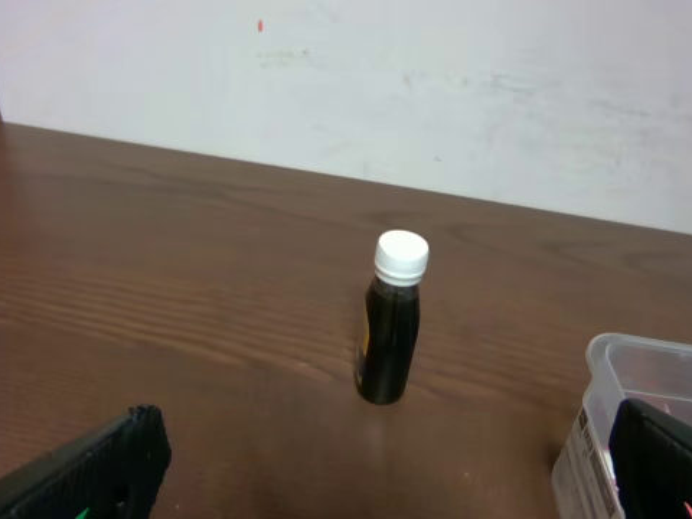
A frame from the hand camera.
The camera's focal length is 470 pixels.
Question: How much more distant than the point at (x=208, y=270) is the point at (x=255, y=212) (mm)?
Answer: 98

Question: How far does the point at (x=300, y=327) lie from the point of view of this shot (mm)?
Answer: 366

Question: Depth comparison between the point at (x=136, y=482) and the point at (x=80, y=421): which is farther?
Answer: point at (x=80, y=421)

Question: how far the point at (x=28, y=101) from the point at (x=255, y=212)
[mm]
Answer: 384

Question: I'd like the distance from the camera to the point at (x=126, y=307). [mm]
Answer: 369

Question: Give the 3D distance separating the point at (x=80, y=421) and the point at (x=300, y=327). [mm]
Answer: 152

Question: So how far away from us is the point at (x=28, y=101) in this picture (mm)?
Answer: 649

